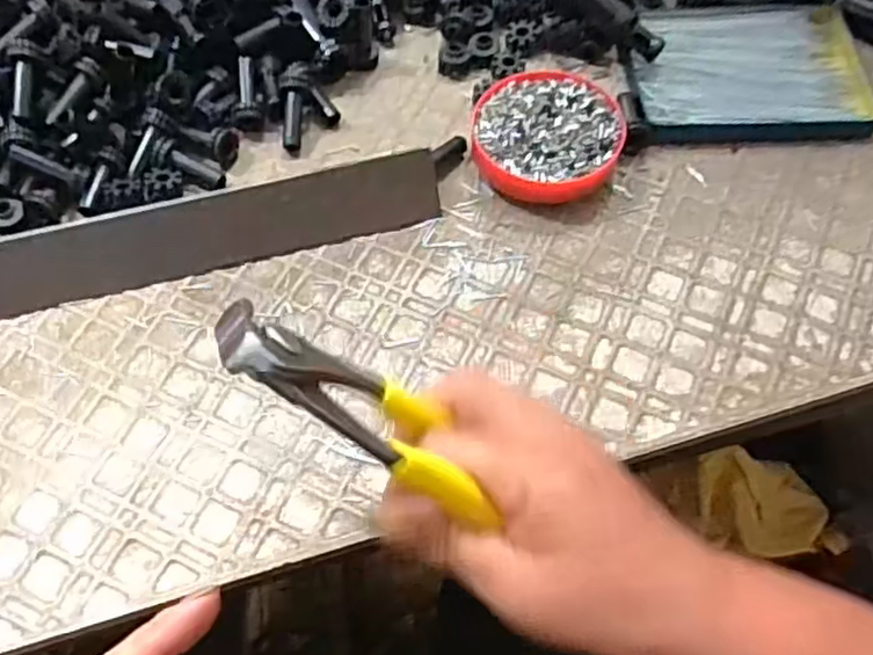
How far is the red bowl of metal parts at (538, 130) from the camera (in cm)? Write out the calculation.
Edges: (467, 138), (627, 138)
Physical size ~ 8.4 cm
Apparent size = 627 - 467 = 160 px
Focal length ~ 750 px
Depth = focal length * physical size / apparent size = 750 * 8.4 / 160 = 39.4 cm
